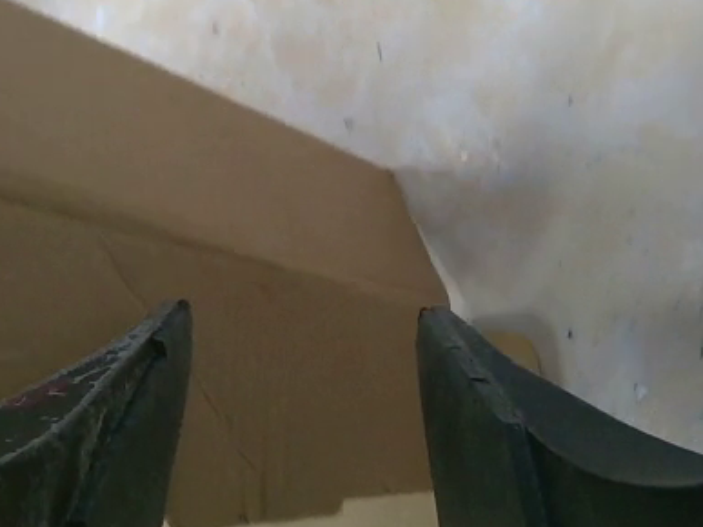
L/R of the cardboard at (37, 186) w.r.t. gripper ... left
